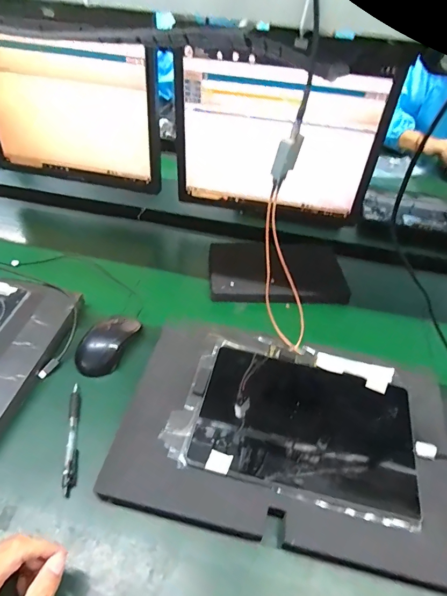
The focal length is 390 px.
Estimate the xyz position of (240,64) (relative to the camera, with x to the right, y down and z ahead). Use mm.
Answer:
(27, -377, 623)

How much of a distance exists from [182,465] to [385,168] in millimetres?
999

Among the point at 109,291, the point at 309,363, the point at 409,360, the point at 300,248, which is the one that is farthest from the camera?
the point at 300,248

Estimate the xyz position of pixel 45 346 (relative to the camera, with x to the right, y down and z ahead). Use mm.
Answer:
(-249, 67, 540)

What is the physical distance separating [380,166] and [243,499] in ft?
3.265

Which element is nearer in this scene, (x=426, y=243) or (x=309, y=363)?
(x=309, y=363)

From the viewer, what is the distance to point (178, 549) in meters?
0.391

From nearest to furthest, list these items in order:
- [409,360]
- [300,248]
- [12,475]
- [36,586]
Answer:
1. [36,586]
2. [12,475]
3. [409,360]
4. [300,248]

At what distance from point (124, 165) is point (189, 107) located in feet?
1.208

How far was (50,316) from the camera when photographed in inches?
22.38

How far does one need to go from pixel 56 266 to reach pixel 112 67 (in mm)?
463

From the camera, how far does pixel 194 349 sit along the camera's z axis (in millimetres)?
542

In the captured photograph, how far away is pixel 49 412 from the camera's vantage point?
48.1cm

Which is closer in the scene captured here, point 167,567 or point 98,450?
point 167,567

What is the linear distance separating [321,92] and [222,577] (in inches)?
26.49

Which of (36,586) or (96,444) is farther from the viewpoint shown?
(96,444)

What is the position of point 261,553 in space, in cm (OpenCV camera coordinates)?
(3.9, 26.0, 39.3)

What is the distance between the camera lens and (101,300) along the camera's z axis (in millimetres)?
696

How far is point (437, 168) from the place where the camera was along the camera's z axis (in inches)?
47.30

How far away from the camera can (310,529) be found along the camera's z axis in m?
0.396

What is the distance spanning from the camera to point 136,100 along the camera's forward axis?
2.941 feet

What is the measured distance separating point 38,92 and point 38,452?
713 millimetres

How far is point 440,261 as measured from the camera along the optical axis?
84.4 centimetres
